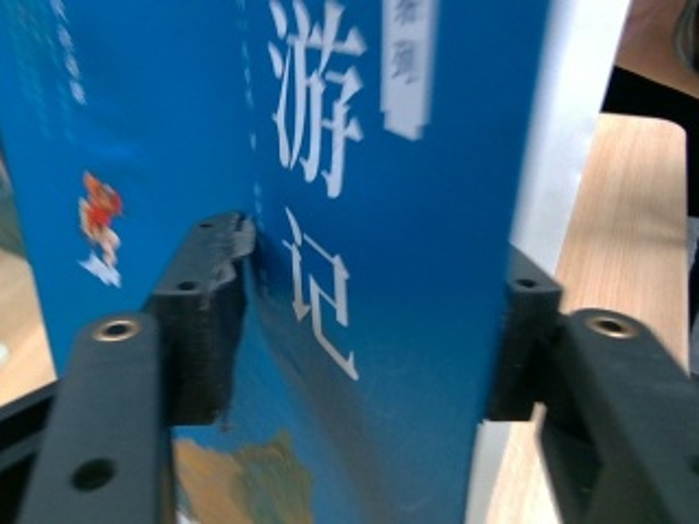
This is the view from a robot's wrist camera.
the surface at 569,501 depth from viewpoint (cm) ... 7
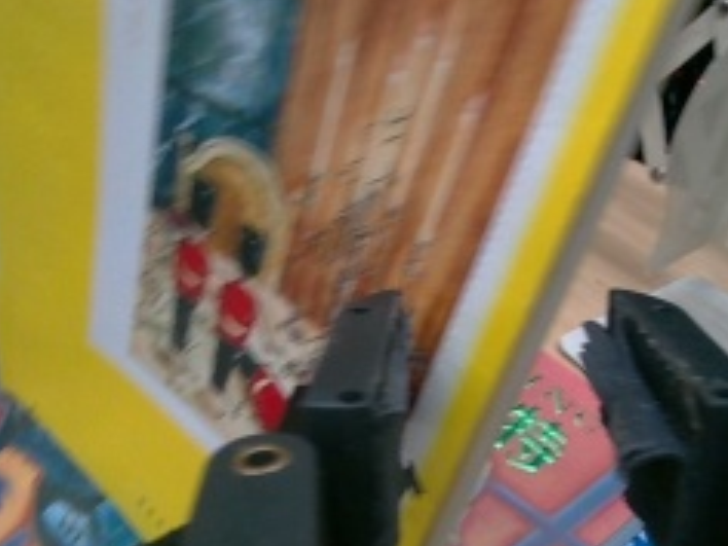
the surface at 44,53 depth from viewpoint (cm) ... 17
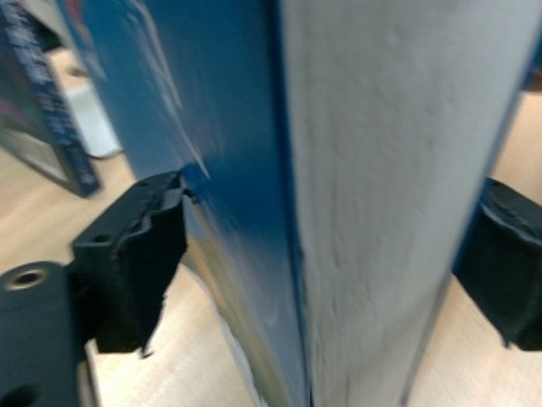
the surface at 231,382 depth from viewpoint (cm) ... 16
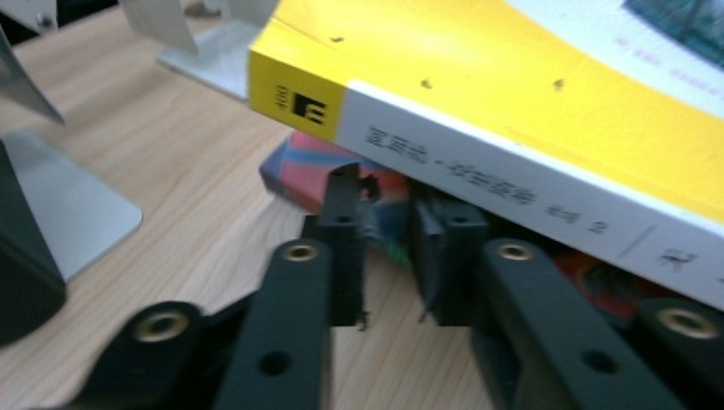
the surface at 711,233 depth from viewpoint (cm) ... 8
